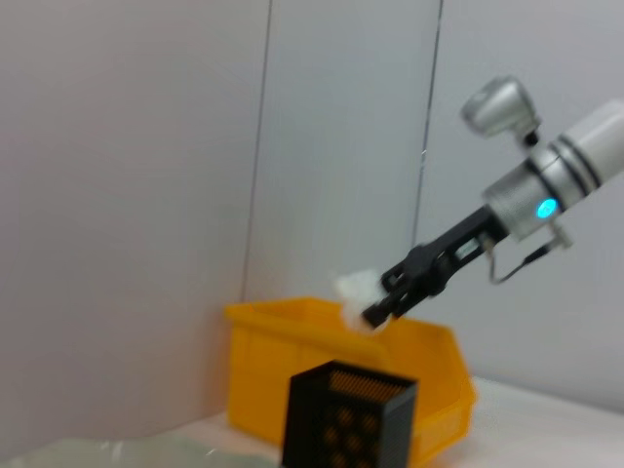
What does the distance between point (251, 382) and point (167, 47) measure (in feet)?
1.064

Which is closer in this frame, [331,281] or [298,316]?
[298,316]

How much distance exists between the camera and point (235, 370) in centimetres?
59.8

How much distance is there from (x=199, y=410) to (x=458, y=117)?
0.598 m

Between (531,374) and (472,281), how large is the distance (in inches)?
6.25

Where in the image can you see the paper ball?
(360, 289)

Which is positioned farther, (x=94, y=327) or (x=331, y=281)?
(x=331, y=281)

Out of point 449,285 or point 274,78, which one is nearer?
point 274,78

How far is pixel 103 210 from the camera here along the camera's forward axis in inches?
19.54

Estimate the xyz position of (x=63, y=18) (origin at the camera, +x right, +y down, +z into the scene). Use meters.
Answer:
(-0.181, -0.164, 0.449)

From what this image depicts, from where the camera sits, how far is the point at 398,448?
417mm

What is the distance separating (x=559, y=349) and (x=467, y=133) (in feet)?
1.144

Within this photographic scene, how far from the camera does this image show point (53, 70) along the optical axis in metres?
0.447

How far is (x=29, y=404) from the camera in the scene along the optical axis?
46.5cm

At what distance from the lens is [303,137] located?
0.705m

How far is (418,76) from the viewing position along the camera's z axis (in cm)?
92.3

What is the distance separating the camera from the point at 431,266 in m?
0.537

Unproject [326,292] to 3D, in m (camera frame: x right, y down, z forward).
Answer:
(0.027, 0.073, 0.783)
